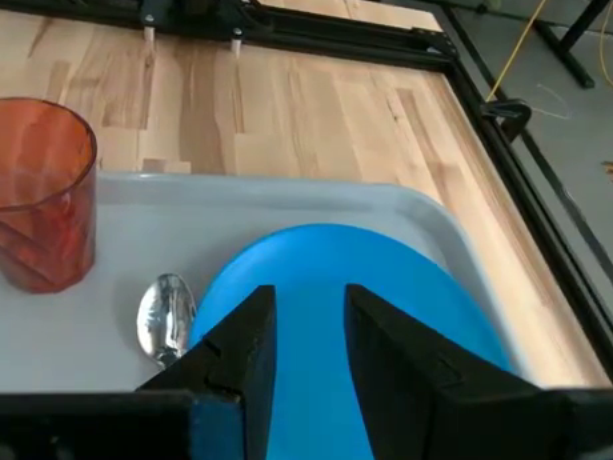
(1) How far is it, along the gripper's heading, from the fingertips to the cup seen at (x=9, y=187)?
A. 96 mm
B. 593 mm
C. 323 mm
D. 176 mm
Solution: D
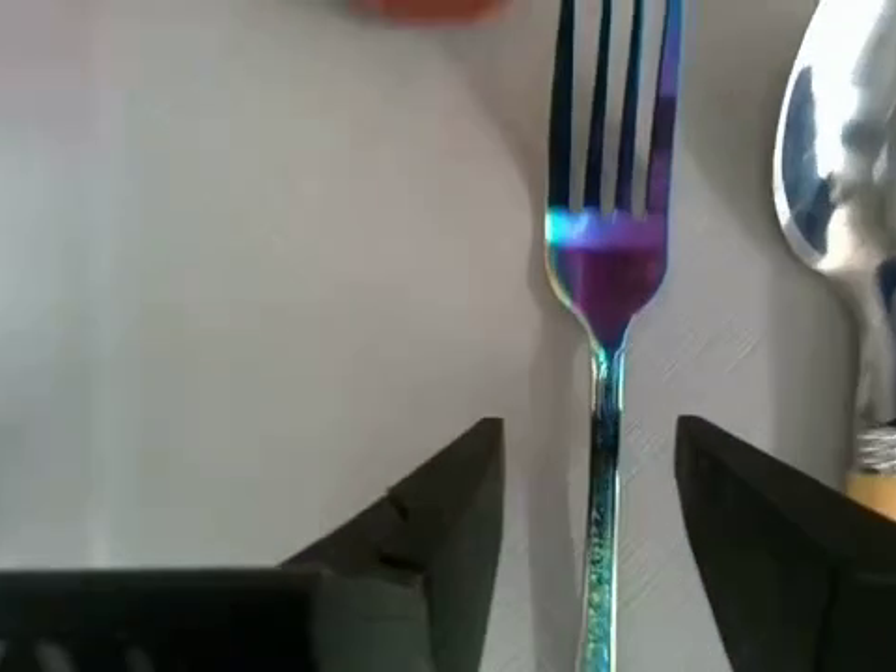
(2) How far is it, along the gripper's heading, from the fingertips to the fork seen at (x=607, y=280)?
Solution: 16 mm
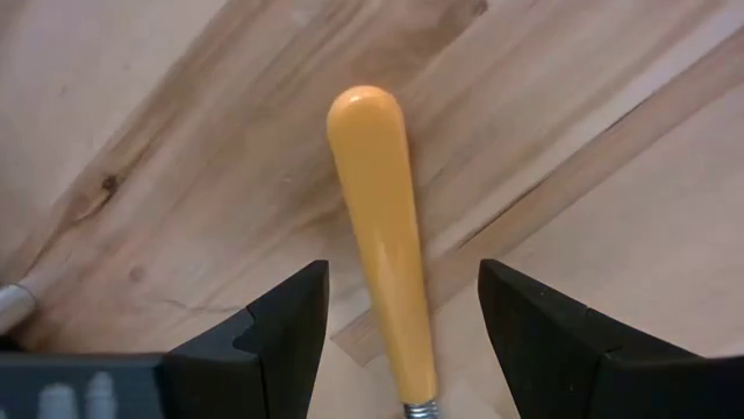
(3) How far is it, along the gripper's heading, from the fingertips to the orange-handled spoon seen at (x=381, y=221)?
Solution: 6 mm
